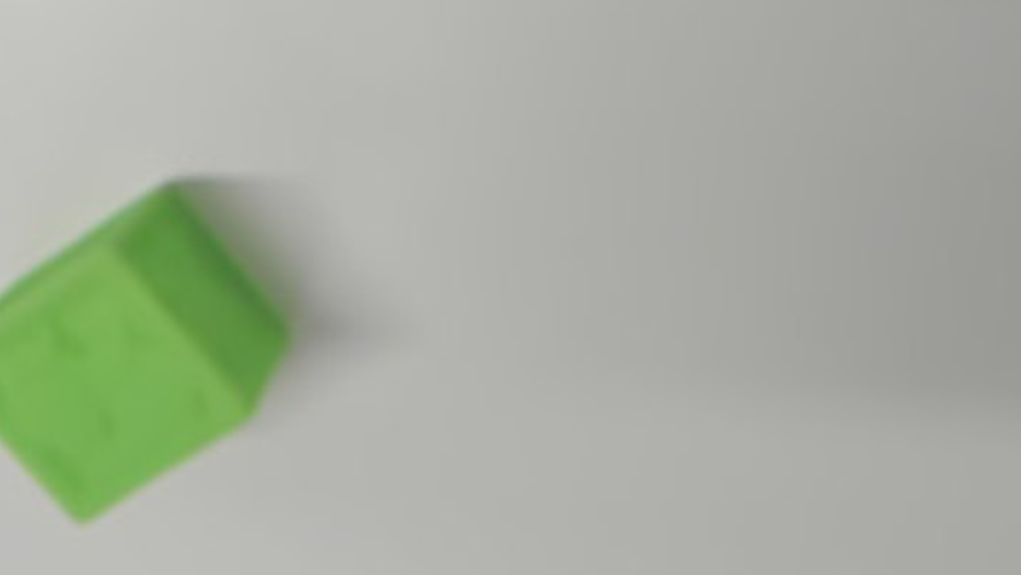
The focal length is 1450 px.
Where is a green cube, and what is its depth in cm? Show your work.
Location: (139, 343)
Opposite edges: (10, 448), (237, 266)
Apparent span = sqrt((237 - 10)^2 + (448 - 266)^2) = 291 px
Real span ≈ 7.2 cm
Depth = focal length * real span / apparent span = 1450 * 7.2 / 291 = 35.9 cm
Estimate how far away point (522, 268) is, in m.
0.393
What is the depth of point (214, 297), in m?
0.368
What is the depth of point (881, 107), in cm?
37.8
